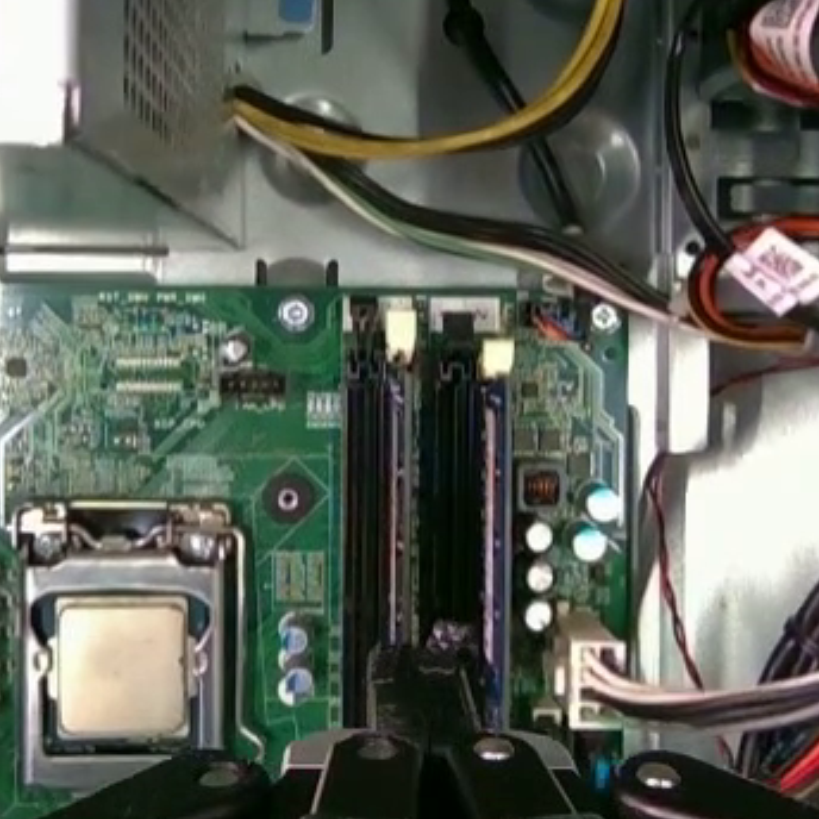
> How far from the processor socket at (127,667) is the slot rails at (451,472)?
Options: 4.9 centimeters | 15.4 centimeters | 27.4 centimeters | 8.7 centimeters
8.7 centimeters
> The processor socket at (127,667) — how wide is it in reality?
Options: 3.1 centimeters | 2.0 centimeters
3.1 centimeters
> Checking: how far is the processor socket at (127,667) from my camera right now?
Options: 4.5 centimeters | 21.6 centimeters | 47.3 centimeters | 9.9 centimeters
21.6 centimeters
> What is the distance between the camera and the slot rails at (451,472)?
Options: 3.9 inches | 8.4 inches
8.4 inches
